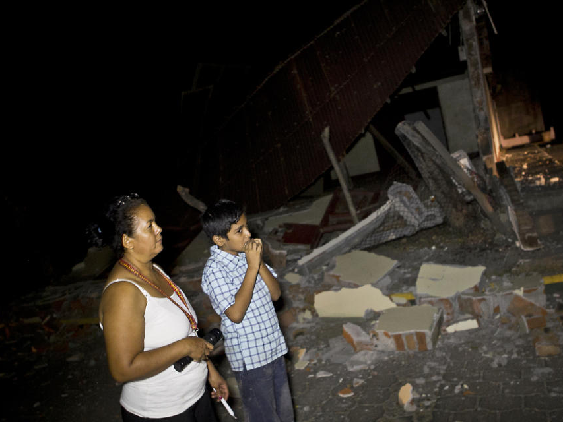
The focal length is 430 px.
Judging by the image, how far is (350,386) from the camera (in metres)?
3.63

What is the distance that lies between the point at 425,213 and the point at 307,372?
3104 mm

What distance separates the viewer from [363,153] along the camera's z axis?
46.2 feet

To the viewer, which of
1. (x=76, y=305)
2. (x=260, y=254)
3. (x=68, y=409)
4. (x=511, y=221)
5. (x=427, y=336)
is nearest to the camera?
(x=260, y=254)

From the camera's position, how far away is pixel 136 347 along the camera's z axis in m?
1.73

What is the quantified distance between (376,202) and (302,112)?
202 cm

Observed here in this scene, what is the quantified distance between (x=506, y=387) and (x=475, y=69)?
4841 mm

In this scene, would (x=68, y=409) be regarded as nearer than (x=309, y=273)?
Yes

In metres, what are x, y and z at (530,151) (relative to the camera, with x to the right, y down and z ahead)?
(5.07, -1.20, 8.71)

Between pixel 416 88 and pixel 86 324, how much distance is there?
11.5m

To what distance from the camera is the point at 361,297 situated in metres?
4.81

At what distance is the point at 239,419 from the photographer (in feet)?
11.5

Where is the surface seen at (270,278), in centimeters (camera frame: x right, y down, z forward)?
(-6, 39, 250)

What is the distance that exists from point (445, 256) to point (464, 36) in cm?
336

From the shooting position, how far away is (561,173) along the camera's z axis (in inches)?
227

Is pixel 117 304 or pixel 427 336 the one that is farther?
pixel 427 336

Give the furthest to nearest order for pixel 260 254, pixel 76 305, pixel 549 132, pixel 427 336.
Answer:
pixel 549 132 → pixel 76 305 → pixel 427 336 → pixel 260 254

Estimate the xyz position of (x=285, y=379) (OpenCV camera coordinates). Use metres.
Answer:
(0.02, 1.01, 2.56)

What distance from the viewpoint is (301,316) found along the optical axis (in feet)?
16.7

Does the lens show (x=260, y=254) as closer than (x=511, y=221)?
Yes

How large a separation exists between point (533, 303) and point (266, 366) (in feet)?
8.91

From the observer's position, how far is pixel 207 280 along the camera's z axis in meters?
2.35

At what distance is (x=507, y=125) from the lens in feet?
46.4
